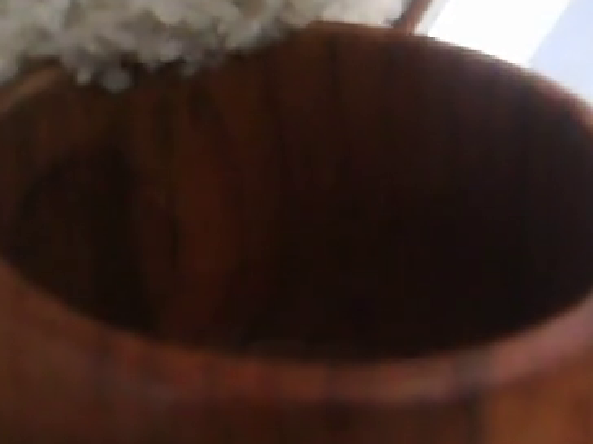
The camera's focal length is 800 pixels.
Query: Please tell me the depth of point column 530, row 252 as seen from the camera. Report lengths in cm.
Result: 10.6 cm
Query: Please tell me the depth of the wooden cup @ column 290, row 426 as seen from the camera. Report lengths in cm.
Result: 5.9 cm
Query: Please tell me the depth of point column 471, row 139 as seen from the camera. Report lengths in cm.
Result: 10.8 cm
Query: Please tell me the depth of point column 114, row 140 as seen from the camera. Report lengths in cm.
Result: 9.9 cm
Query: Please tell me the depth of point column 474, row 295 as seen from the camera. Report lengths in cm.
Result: 11.6 cm
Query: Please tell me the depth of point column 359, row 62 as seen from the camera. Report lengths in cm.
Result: 10.7 cm
